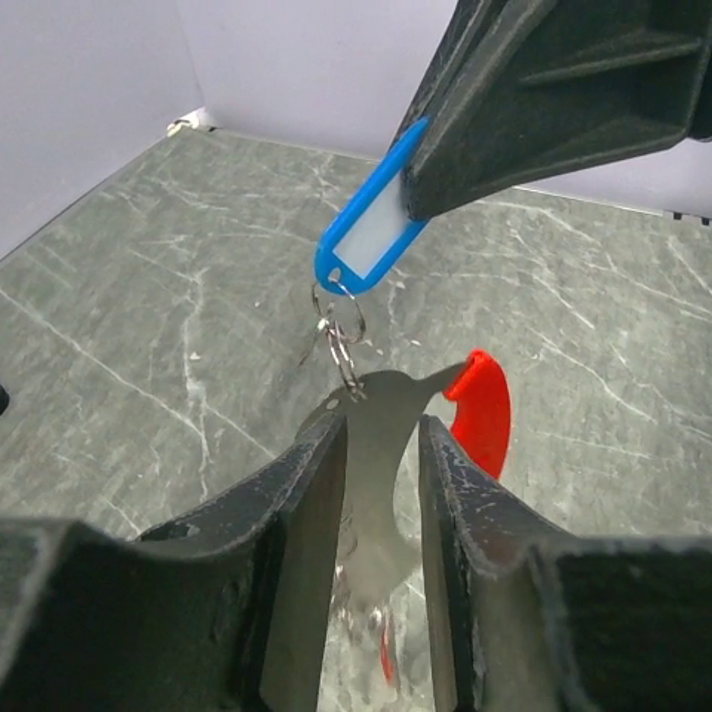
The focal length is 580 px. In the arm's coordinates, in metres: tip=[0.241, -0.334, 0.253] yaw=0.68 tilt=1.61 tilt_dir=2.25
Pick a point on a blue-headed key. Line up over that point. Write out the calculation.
Blue-headed key: pixel (368, 236)
Where the gripper would land: (419, 681)
Offset right in the image: about -0.009 m
Offset up in the image: about 0.023 m
Image right, in the arm's axes = (cos(yaw), sin(yaw)) = (cos(0.68), sin(0.68)) = (0.778, 0.629)
Image up, in the arm's axes = (-sin(yaw), cos(yaw)) = (-0.629, 0.778)
Move = offset right * image right + offset up * image up = -0.009 * (0.778, 0.629) + 0.023 * (-0.629, 0.778) = (-0.021, 0.012) m
New position = tip + move = (0.241, -0.334) + (-0.021, 0.012) = (0.220, -0.322) m
Length of the move = sqrt((-0.021)^2 + 0.012^2) = 0.024 m
Lined up before the move (within 0.02 m)? 0.024 >= 0.02, so no
